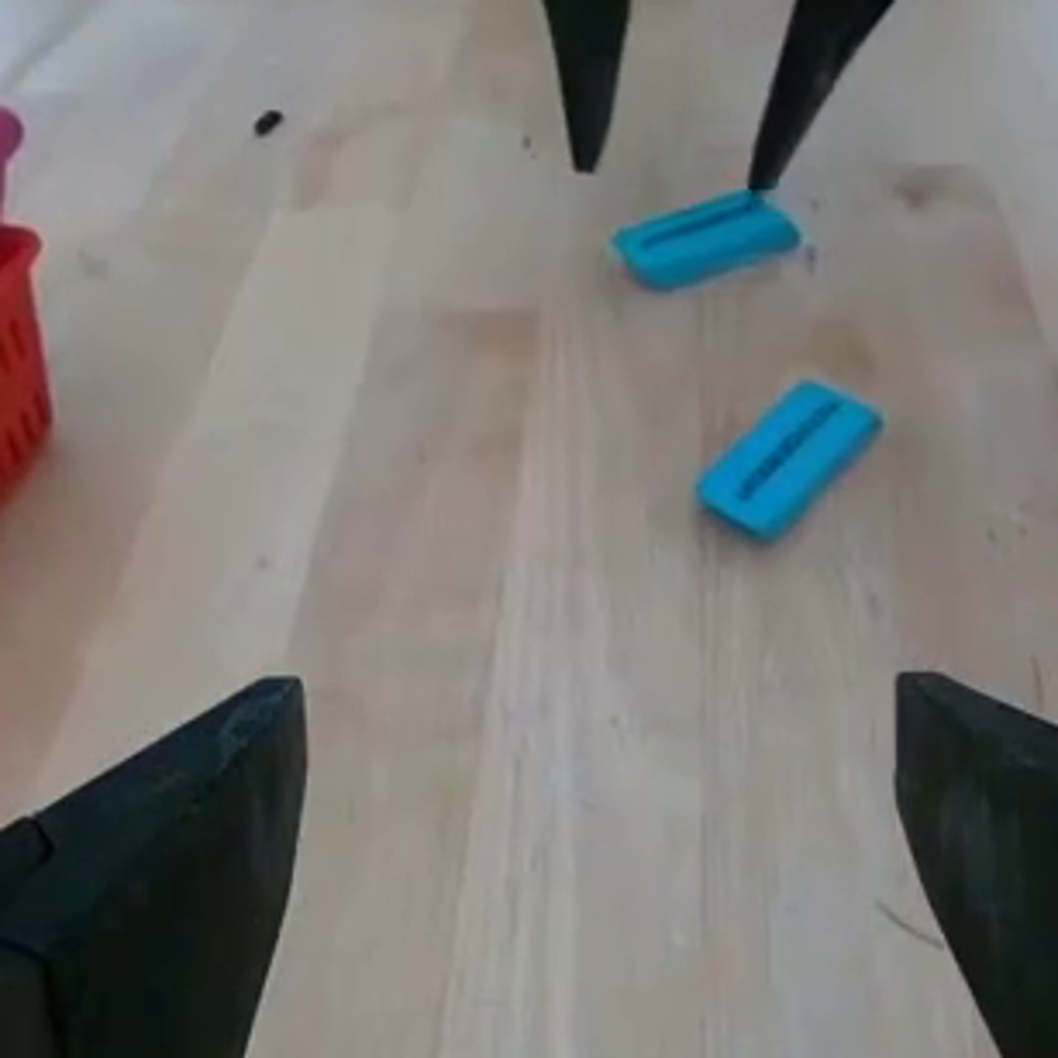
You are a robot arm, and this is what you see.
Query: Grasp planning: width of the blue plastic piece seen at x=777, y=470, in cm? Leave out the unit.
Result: 2.2
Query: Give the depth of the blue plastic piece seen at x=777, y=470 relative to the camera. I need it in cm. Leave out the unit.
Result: 26.7
